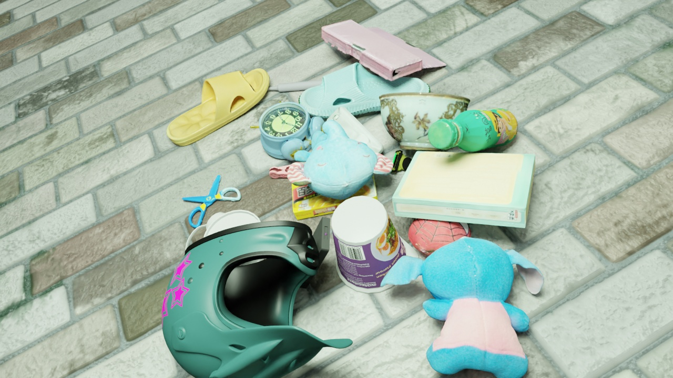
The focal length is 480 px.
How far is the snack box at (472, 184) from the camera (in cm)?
75.2
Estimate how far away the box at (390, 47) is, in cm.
103.4
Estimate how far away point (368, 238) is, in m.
0.678
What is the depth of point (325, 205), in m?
0.861
